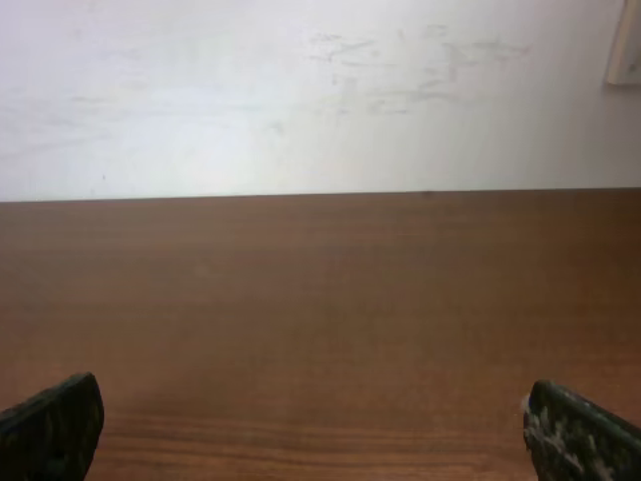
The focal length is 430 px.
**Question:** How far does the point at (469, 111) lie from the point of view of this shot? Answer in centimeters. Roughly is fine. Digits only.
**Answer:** 56

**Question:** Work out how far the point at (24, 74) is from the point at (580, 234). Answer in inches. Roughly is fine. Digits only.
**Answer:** 29

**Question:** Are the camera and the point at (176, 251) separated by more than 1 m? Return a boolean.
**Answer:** false

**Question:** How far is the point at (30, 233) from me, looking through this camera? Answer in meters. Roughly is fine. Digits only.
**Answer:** 0.56

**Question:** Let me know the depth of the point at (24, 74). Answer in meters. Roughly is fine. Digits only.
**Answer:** 0.57

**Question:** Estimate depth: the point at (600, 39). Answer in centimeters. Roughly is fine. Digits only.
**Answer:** 52

